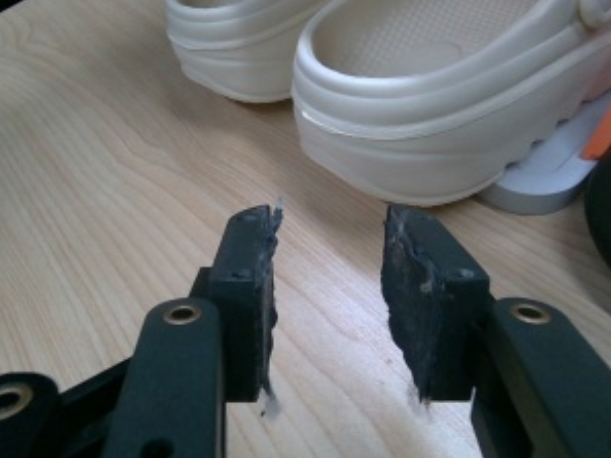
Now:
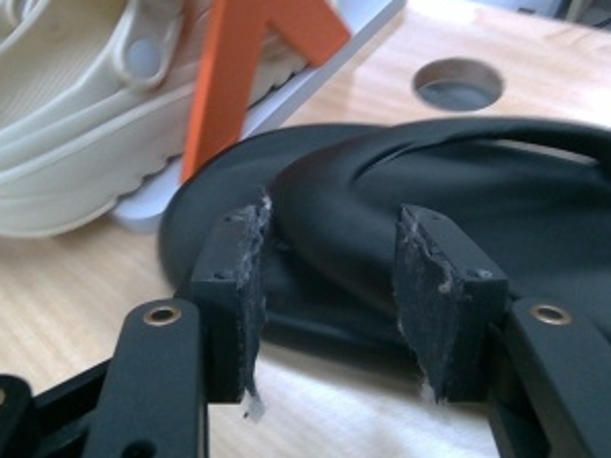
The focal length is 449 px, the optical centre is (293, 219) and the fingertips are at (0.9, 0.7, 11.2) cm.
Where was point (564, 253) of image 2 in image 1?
out of view
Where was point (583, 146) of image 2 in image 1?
out of view
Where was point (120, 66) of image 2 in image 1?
out of view
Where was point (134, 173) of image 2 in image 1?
[533, 137]
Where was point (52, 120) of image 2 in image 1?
[505, 55]
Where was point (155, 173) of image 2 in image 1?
[542, 140]
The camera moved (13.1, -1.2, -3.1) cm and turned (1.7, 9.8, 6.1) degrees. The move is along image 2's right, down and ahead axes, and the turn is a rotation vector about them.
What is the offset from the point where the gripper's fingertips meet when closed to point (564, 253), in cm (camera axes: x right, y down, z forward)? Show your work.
In image 1: out of view, so can't triangulate
Depth by eye ~ 16.6 cm
Right of the camera = (x - centre x) * depth / focal length = (564 - 293) * 16.6 / 449 = 10.0 cm
Down from the camera = (y - centre y) * depth / focal length = (253 - 219) * 16.6 / 449 = 1.3 cm
From the fingertips = (right, down, depth) - fingertips = (10.0, 1.3, 16.6) - (0.9, 0.7, 11.2) = (9.1, 0.6, 5.4) cm
Would closing now pinch that exact spot? no
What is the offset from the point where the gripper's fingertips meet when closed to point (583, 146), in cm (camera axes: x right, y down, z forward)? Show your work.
In image 1: out of view, so can't triangulate
Depth by eye ~ 16.9 cm
Right of the camera = (x - centre x) * depth / focal length = (583 - 293) * 16.9 / 449 = 10.9 cm
Down from the camera = (y - centre y) * depth / focal length = (146 - 219) * 16.9 / 449 = -2.7 cm
From the fingertips = (right, down, depth) - fingertips = (10.9, -2.7, 16.9) - (0.9, 0.7, 11.2) = (10.0, -3.4, 5.7) cm
Would closing now pinch that exact spot? no
